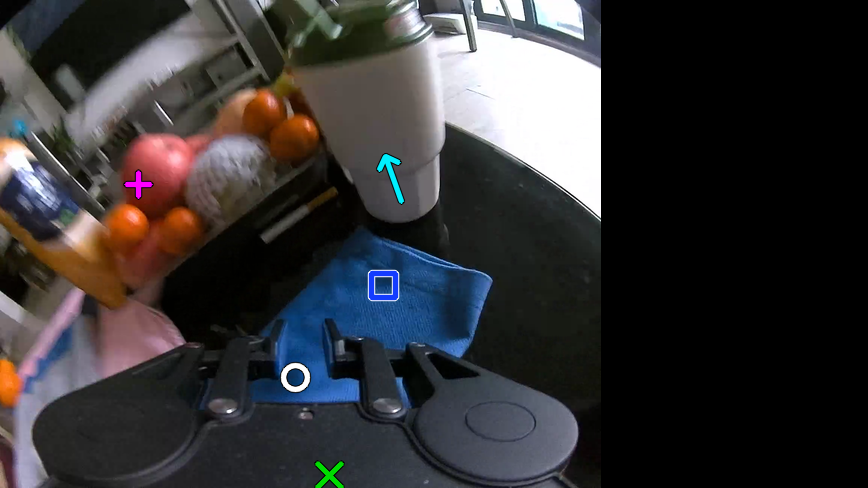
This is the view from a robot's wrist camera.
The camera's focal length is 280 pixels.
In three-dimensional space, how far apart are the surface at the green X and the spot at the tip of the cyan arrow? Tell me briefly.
Roughly 15.1 cm.
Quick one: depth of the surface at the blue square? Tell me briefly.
Somewhere near 17.7 cm.
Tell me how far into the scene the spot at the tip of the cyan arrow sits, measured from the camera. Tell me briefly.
Somewhere near 14.7 cm.
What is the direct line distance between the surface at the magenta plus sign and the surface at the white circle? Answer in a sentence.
It's about 19.8 cm.
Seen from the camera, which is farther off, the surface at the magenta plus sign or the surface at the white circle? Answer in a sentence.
The surface at the magenta plus sign sits farther back.
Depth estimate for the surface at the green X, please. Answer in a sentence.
It's 3.8 cm away.
